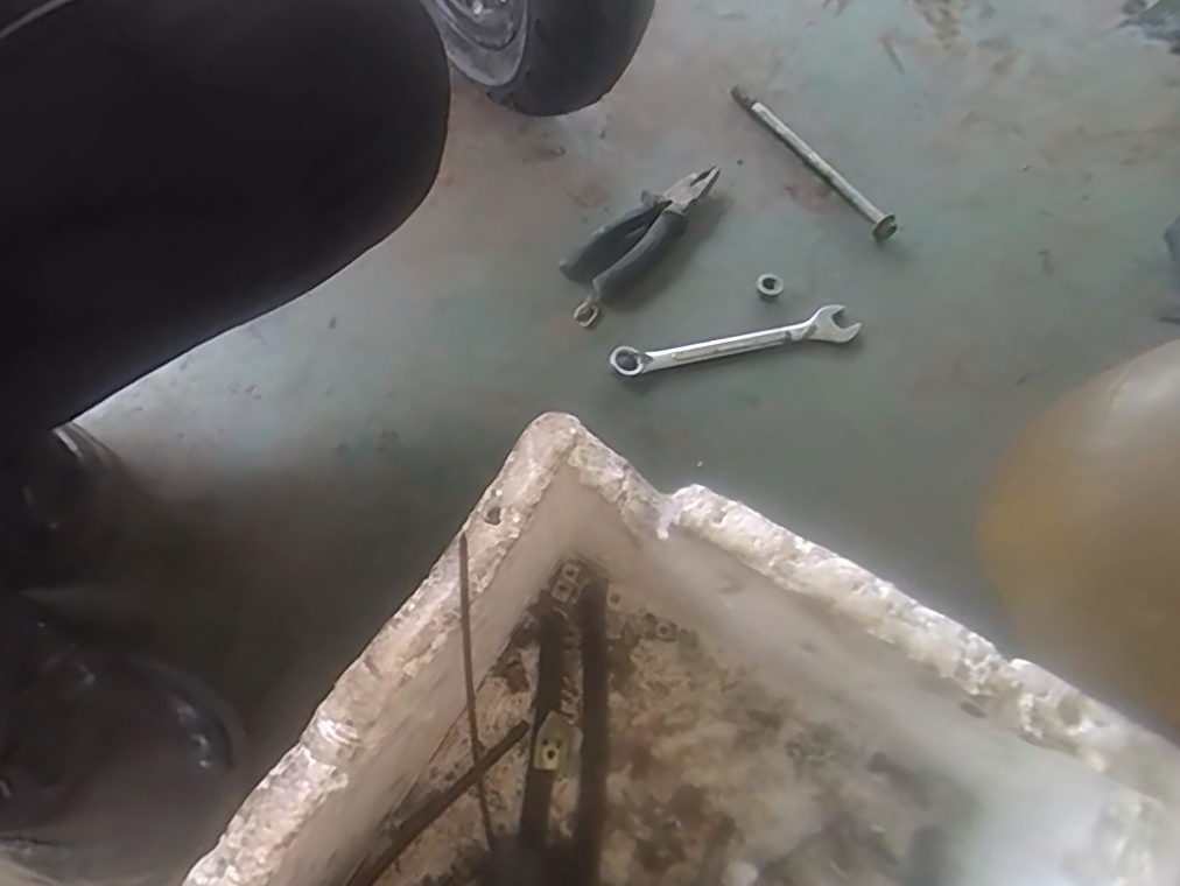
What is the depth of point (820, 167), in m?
0.66
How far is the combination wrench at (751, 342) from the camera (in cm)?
56.4
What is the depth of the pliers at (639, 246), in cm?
61.1
